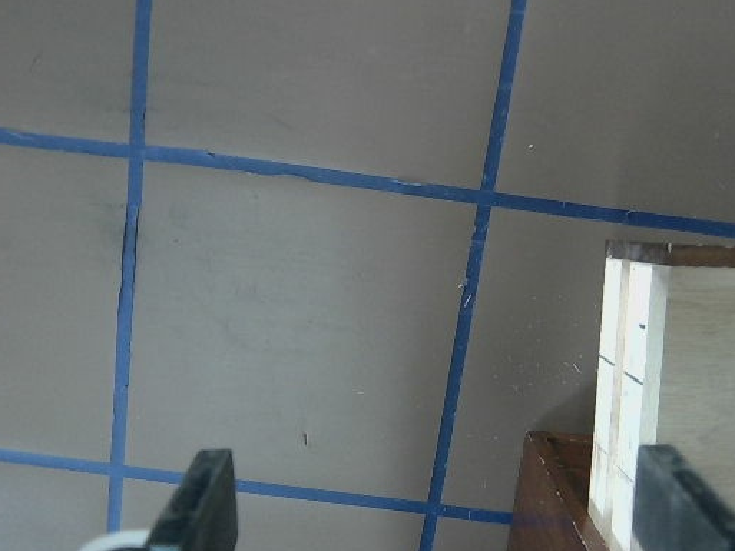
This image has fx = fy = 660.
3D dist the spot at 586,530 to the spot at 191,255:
305 mm
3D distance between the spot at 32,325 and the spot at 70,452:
97 mm
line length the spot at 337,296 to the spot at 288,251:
46 mm
